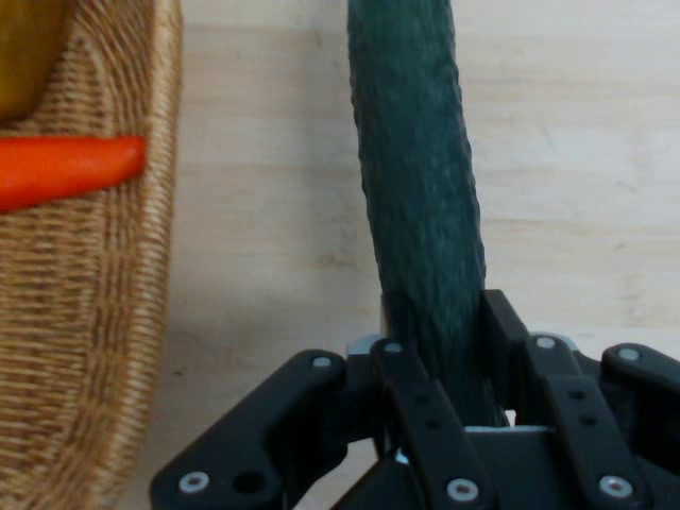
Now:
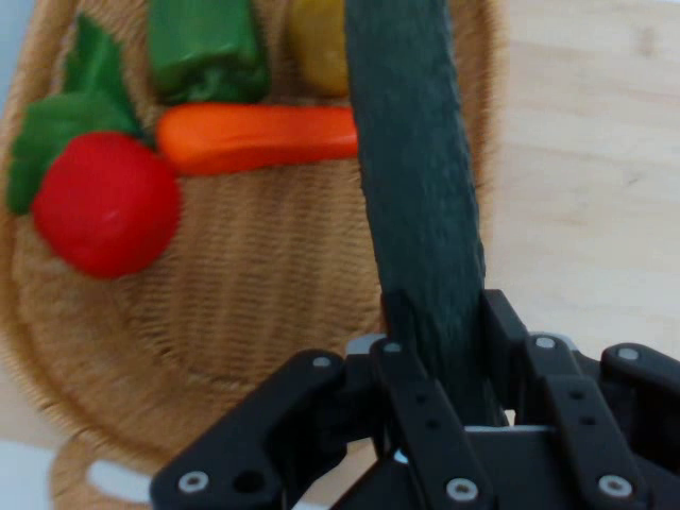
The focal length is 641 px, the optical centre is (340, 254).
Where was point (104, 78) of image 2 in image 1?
out of view
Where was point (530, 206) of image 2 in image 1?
[278, 248]
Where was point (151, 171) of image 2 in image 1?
out of view
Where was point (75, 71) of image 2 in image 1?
out of view
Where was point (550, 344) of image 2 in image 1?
on the gripper
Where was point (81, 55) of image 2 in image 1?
out of view
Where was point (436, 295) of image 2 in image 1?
moved
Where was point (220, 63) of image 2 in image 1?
out of view
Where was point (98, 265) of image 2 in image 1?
out of view
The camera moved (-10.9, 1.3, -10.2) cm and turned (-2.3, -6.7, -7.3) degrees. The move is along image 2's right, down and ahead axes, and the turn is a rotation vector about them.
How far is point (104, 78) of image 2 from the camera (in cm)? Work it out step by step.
Match in image 1: out of view, so can't triangulate
Estimated depth ≈ 38.5 cm
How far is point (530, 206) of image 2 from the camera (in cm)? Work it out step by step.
Match in image 1: (278, 248)
Lens distortion: small
Corrected for the turn = (278, 248) rotated by (2.3, 6.7, 7.3) degrees = (356, 219)
Parallax in x = 356 - 530 = -174 px
Pixels from centre = 356 - 340 = 16 px
Depth = (focal length × move right - pixels from centre × move ahead) / parallax = (641 × (-10.9) - 16 × (-10.2)) / (-174) = (-6986.9 - (-163.2)) / (-174) = -6823.7 / (-174) = 39.2 cm
